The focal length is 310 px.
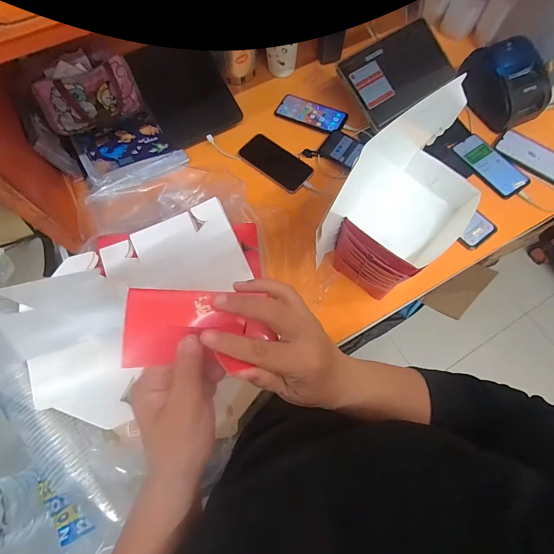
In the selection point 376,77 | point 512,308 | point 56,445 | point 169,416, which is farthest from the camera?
point 512,308

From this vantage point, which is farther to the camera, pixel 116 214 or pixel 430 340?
pixel 430 340

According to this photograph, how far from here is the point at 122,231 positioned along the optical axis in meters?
0.555

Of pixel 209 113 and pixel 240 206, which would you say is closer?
pixel 240 206

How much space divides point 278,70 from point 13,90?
561 mm

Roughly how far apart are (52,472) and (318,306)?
0.459 m

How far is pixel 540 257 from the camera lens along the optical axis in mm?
1362

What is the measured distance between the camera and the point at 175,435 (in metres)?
0.221

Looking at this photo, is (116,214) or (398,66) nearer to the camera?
(116,214)

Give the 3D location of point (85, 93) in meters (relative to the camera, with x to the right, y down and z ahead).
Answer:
(-0.373, -0.357, 0.597)

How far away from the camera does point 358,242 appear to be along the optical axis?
0.442m

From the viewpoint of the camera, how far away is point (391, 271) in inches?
17.43

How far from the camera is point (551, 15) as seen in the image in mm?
639

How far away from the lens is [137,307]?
229 mm

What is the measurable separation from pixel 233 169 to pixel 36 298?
0.437 metres

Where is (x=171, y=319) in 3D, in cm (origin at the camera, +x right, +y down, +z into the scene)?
(-8.2, 3.3, 23.8)

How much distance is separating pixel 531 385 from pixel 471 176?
1.272 metres

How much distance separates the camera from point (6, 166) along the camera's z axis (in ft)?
2.049

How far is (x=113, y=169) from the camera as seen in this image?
0.619 metres

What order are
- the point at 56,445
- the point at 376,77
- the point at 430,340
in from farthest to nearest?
1. the point at 430,340
2. the point at 376,77
3. the point at 56,445

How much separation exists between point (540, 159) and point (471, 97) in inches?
8.09

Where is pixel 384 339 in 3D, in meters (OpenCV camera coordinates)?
(0.455, 0.267, 1.299)

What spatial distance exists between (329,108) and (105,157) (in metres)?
0.515
